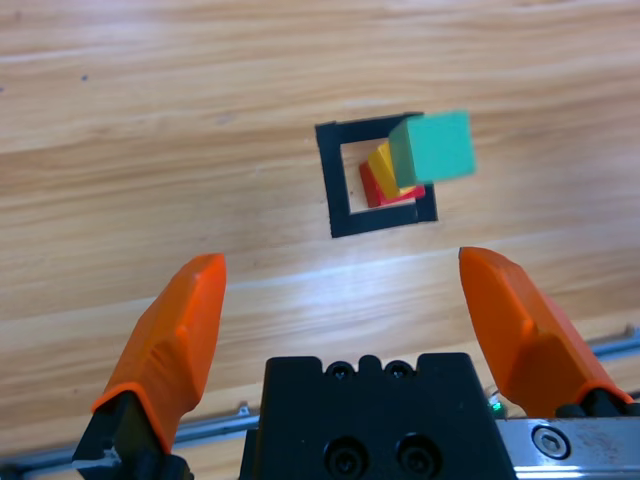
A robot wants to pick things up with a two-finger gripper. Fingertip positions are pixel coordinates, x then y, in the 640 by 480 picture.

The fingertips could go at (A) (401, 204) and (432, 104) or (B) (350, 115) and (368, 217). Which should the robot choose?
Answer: A

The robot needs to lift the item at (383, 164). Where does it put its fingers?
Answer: [[408, 104], [433, 207]]

